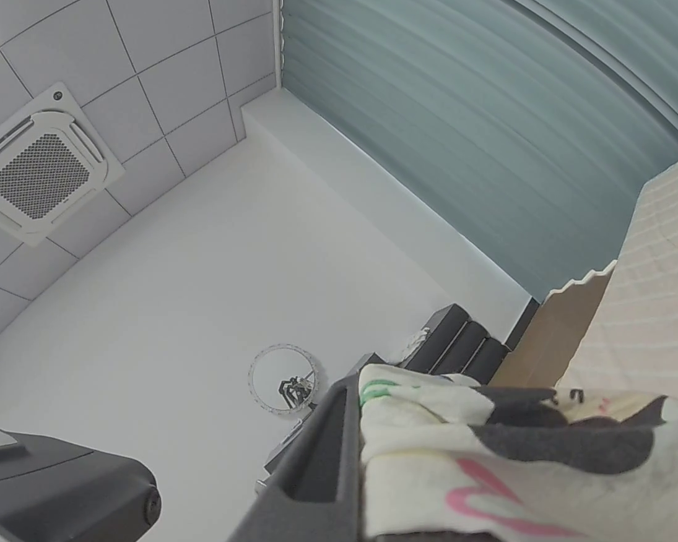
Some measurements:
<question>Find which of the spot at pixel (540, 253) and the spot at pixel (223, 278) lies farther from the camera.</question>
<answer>From the camera's viewpoint, the farther of the spot at pixel (540, 253) and the spot at pixel (223, 278) is the spot at pixel (223, 278).</answer>
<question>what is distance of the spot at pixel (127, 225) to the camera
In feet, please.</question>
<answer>The range from the camera to the spot at pixel (127, 225) is 8.3 ft.</answer>
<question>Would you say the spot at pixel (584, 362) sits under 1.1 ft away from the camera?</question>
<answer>no</answer>
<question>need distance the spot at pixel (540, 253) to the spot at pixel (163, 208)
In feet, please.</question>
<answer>The straight-line distance between the spot at pixel (540, 253) and the spot at pixel (163, 208) is 9.9 ft.</answer>
